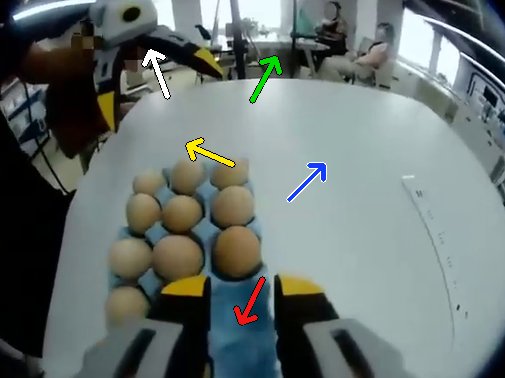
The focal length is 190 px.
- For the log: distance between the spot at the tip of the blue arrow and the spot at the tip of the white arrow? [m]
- roughly 0.30 meters
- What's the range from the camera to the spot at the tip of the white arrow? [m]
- Somewhere near 0.19 meters.
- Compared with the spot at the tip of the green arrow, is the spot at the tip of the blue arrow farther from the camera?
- no
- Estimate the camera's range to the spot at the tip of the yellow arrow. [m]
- The spot at the tip of the yellow arrow sits about 0.30 meters away.
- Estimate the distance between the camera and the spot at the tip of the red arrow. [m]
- Close to 0.12 meters.
